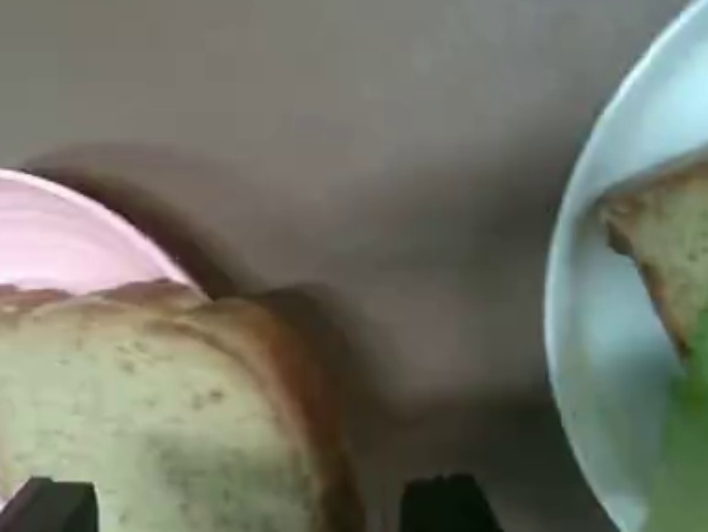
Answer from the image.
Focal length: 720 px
Prompt: How far does the camera sit from the bread @ (164, 464)? Report lengths in m.
Response: 0.192

Prompt: Depth check: is the white plate @ (612, 354) in front of the surface at (201, 128) from the camera's point of view? Write 1 for yes and 0 for no.
Response: 1

Prompt: How far from the camera would you say the surface at (625, 236) is? Report lengths in m.
Response: 0.165

Prompt: In terms of distance to the camera, which is greater: the surface at (223, 525) or the surface at (388, 401)?
Response: surface at (388, 401)

Prompt: Range to the surface at (293, 145)? Report lengths in m.
Response: 0.210

Prompt: what depth is the surface at (492, 2) at
Report lengths in m.
Response: 0.186

